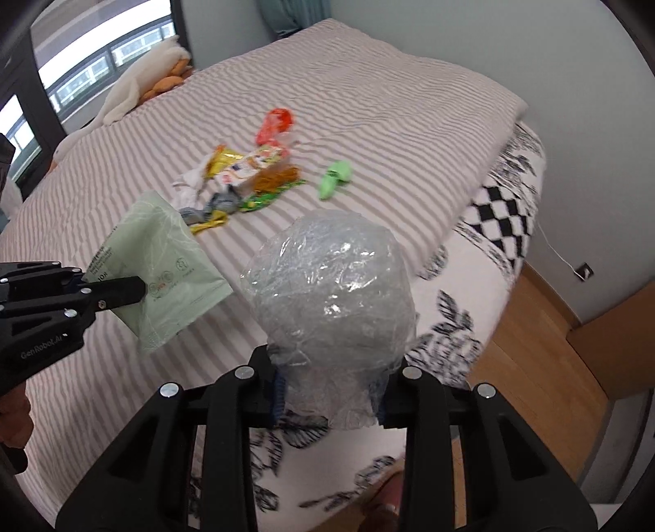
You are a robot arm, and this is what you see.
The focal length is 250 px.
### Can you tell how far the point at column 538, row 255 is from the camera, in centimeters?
Roughly 92.6 centimeters from the viewpoint.

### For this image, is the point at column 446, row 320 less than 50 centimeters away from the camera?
yes

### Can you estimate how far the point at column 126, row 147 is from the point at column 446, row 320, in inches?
roughly 33.6 inches

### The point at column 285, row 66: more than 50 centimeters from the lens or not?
yes

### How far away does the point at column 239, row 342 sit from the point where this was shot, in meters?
Somewhere near 0.244 meters.

